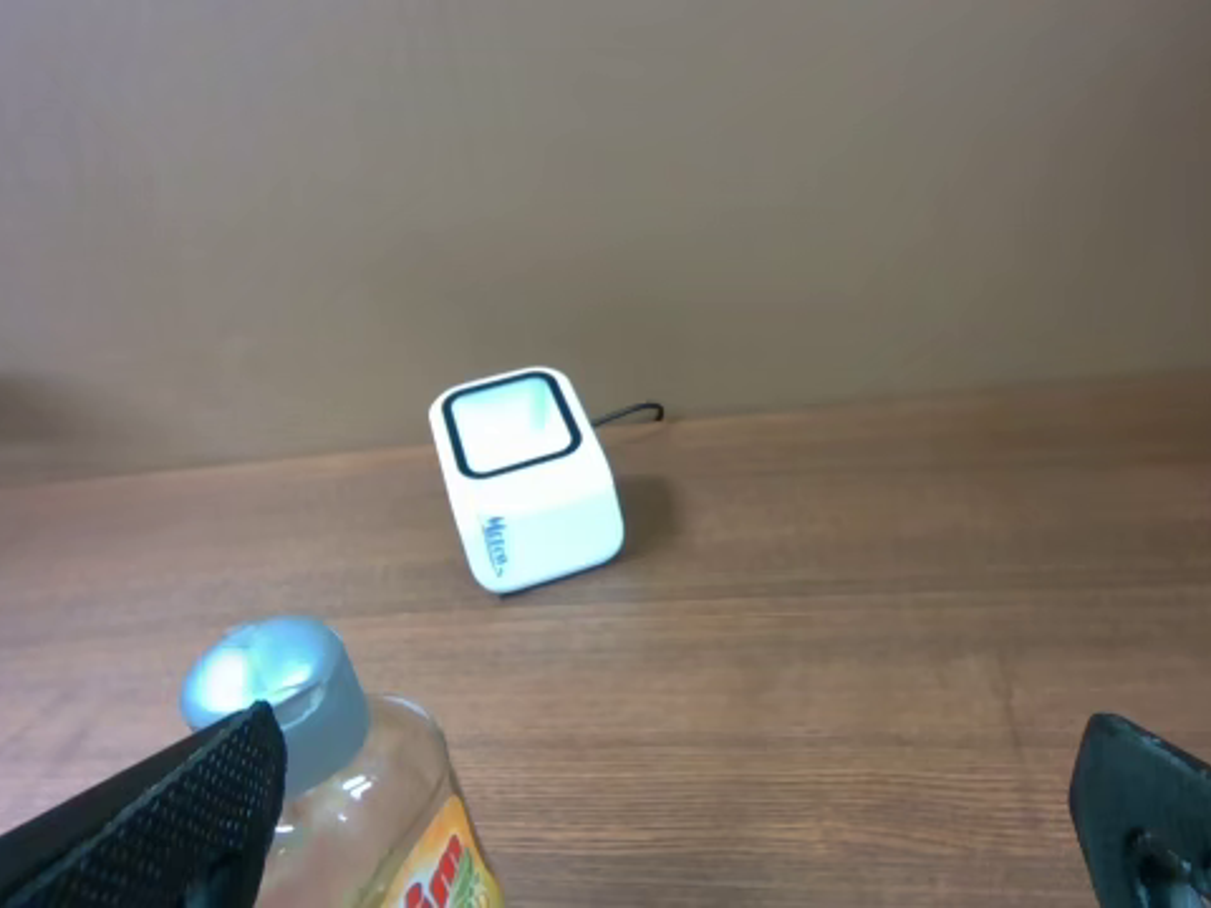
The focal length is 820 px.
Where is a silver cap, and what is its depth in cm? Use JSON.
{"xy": [278, 664], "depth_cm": 16.0}
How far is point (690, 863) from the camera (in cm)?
28.9
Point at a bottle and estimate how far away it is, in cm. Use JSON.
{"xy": [374, 843], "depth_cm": 16.9}
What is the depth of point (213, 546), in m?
0.570
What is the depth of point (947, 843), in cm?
28.1
